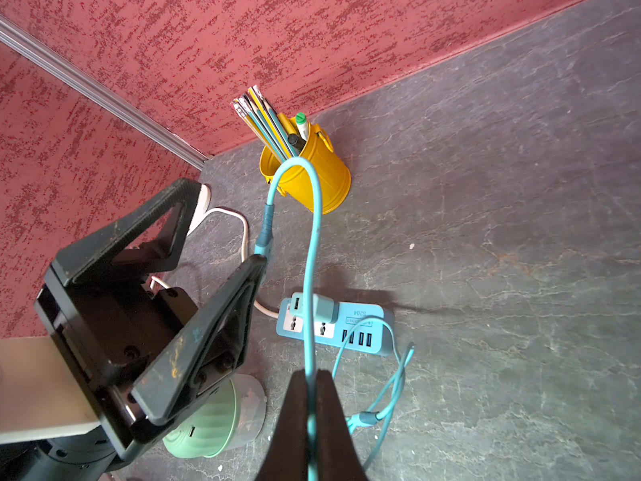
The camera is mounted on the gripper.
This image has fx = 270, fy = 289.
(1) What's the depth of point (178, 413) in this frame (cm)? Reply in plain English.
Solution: The camera sees point (178, 413) at a depth of 12.9 cm.
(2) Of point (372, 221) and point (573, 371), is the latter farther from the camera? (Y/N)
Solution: N.
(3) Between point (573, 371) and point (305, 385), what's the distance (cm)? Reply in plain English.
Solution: A string stretched from point (573, 371) to point (305, 385) would measure 25.8 cm.
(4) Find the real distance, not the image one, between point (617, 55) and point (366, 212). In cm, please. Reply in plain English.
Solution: The vector from point (617, 55) to point (366, 212) has a length of 30.0 cm.
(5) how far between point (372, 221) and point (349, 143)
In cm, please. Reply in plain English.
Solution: The distance separating point (372, 221) and point (349, 143) is roughly 15.8 cm.
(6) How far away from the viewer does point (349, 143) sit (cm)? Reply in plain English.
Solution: Point (349, 143) appears at a camera distance of 47.1 cm.
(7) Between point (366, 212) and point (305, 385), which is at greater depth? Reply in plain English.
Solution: Between point (305, 385) and point (366, 212), the one that lies farther from the camera is point (366, 212).
